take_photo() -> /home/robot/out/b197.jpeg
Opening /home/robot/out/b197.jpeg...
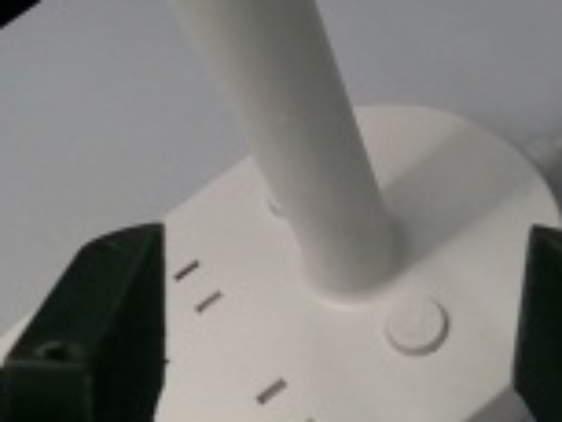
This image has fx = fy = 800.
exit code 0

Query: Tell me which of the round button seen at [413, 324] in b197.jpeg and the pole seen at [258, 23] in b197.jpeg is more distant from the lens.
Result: the round button
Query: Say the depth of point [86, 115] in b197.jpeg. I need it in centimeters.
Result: 31.2 cm
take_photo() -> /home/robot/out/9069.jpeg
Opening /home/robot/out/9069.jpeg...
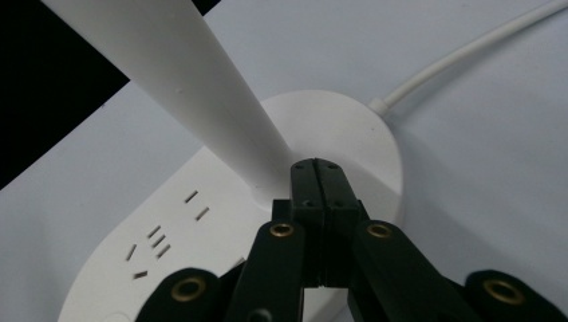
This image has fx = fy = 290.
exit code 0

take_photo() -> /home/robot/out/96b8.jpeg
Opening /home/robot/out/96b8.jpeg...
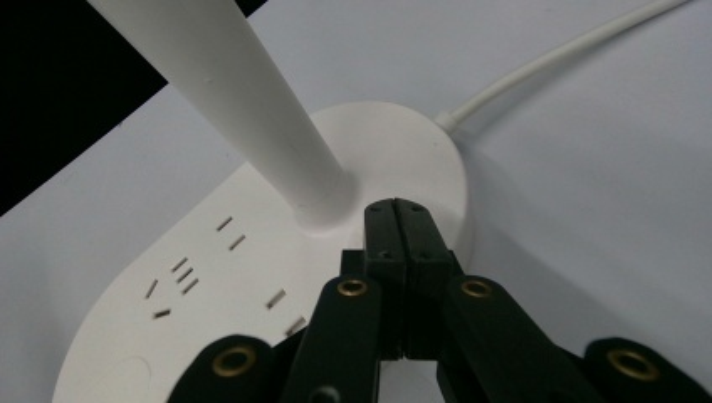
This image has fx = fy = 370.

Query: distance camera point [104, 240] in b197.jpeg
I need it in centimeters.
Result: 9.8 cm
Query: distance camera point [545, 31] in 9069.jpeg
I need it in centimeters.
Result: 15.1 cm
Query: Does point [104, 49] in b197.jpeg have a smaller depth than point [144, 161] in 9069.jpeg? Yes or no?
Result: no
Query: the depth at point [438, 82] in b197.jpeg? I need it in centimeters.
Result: 27.0 cm
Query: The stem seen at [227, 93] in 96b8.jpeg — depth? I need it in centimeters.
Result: 8.1 cm
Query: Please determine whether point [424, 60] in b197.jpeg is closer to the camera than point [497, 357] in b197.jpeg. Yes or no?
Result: no
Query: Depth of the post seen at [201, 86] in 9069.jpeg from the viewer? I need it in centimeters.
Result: 7.0 cm
